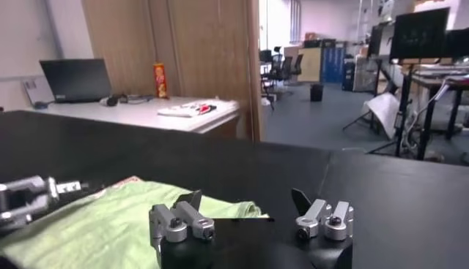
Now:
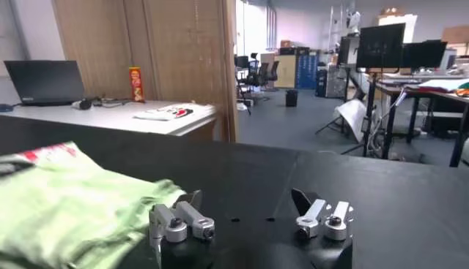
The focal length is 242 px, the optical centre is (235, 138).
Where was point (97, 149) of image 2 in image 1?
[121, 146]
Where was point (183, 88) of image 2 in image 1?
[206, 83]
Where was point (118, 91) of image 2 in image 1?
[143, 88]
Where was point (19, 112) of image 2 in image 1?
[53, 109]
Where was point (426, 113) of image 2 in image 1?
[468, 108]
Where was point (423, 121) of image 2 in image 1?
[465, 116]
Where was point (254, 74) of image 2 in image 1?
[277, 69]
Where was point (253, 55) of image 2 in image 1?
[277, 49]
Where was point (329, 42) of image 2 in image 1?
[357, 32]
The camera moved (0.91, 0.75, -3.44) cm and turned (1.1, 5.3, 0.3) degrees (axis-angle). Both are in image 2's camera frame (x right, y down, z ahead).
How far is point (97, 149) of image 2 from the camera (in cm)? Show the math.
Match in image 1: (121, 146)
Lens distortion: small
With the camera's turn undone = (121, 146) rotated by (-1.1, -5.3, -0.3) degrees = (92, 152)
Shift in x = 92 − 97 = -5 px, too small to triangulate
Estimated depth ≈ 69.5 cm
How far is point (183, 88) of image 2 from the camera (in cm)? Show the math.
Match in image 1: (206, 83)
Lens distortion: small
With the camera's turn undone = (206, 83) rotated by (-1.1, -5.3, -0.3) degrees = (183, 87)
Shift in y = 87 − 88 = -1 px, too small to triangulate
Estimated depth ≈ 162.2 cm
